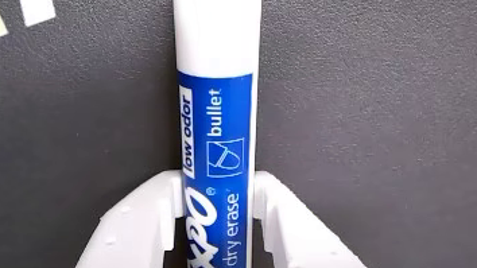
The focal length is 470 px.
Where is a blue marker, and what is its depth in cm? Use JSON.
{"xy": [217, 16], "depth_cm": 9.4}
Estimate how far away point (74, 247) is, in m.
0.135
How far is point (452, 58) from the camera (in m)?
0.112
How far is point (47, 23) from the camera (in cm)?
11.3
